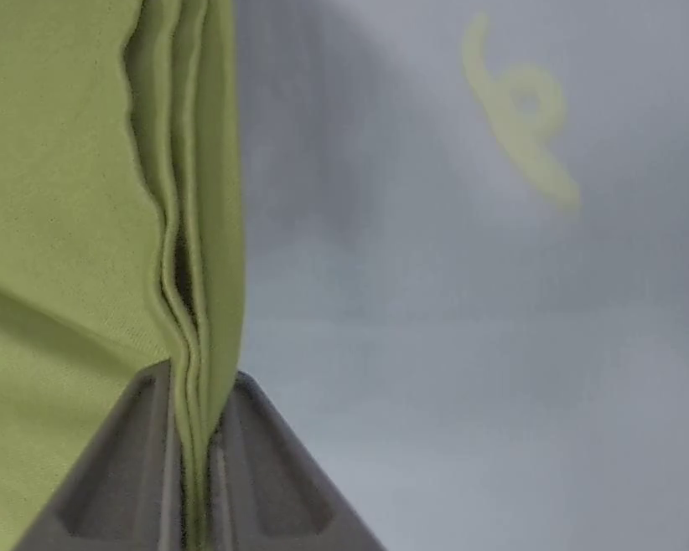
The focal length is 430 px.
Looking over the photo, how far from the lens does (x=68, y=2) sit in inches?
4.33

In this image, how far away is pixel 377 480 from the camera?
0.480 ft

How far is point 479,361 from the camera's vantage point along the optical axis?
12.8 cm

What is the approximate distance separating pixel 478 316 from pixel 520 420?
35 millimetres

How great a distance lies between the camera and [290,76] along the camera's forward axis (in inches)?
4.51

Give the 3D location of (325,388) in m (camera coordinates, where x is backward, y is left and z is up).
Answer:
(-0.141, 0.005, -0.035)

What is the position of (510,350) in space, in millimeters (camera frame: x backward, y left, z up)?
(-126, -46, -21)

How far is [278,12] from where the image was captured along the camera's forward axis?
0.359ft

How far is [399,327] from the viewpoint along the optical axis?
0.427ft

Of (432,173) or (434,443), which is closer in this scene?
(432,173)

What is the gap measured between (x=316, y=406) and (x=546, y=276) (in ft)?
0.25

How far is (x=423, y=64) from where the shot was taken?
10.8cm

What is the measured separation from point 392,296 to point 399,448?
0.163ft

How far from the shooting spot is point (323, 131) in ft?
0.39

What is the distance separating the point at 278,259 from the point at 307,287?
0.01 metres

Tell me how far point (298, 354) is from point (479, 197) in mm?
69

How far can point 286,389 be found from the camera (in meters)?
0.14

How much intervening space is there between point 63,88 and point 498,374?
0.551 feet

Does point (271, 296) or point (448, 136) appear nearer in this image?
point (448, 136)

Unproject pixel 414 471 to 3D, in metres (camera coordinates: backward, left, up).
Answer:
(-0.143, -0.024, -0.062)
